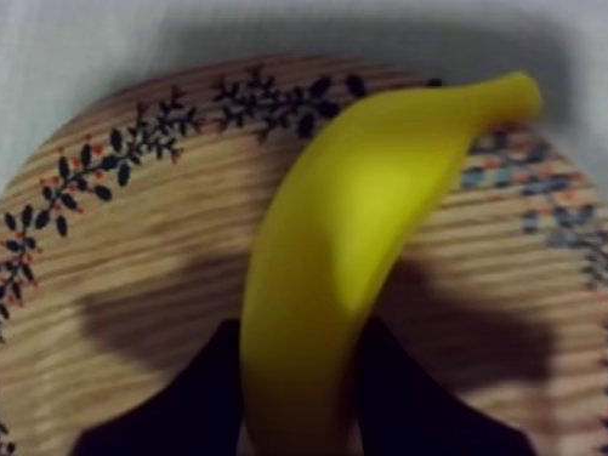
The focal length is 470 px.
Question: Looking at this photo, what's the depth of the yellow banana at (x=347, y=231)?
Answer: 10.5 centimetres

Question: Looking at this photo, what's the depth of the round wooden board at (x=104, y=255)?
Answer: 15.5 centimetres

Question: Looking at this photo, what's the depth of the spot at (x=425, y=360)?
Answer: 14.4 centimetres

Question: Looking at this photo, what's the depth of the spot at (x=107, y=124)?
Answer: 14.7 centimetres

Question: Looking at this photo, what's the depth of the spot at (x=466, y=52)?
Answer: 13.7 centimetres

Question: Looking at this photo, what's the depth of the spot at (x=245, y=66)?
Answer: 13.9 centimetres

